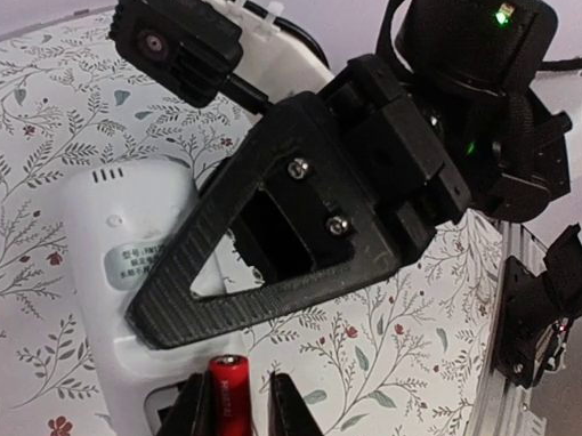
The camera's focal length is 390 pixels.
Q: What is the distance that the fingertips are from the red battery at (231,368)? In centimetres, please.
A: ~1.2 centimetres.
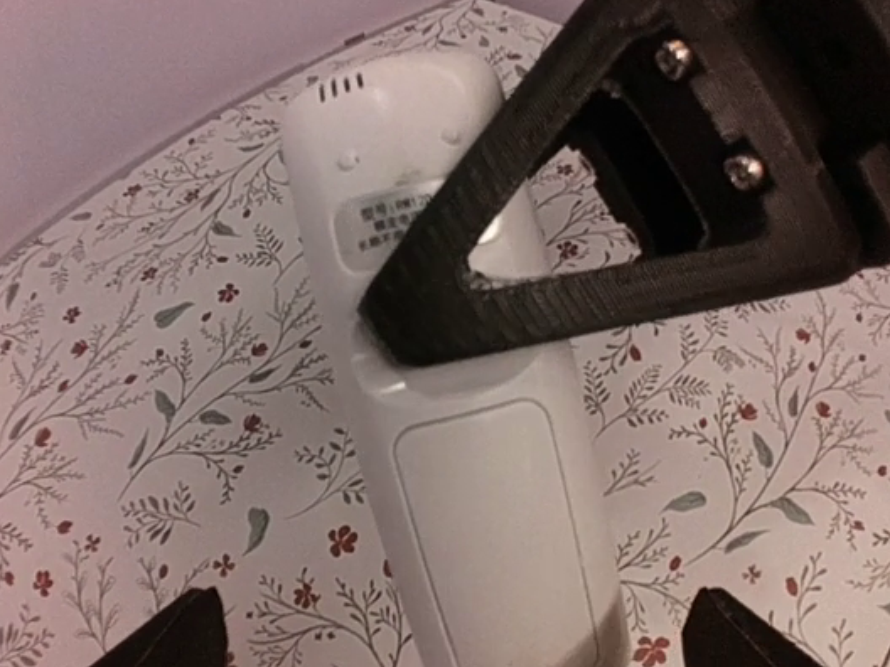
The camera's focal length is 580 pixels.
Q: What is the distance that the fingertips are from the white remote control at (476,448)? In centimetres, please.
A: ~3.4 centimetres.
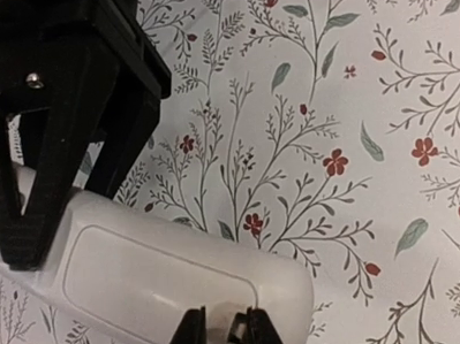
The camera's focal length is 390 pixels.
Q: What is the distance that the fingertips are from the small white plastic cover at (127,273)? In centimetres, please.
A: ~3.5 centimetres.
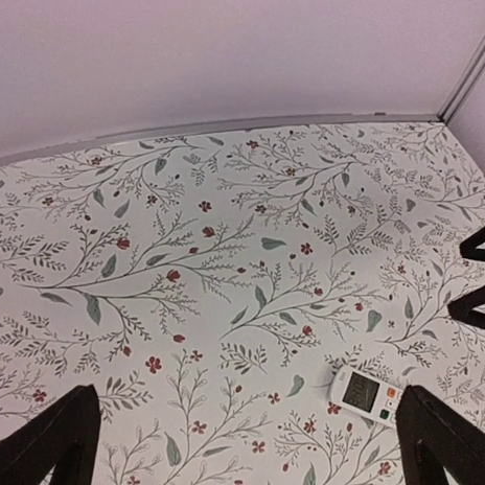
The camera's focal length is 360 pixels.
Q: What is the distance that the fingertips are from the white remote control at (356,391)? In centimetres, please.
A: ~30.3 centimetres.
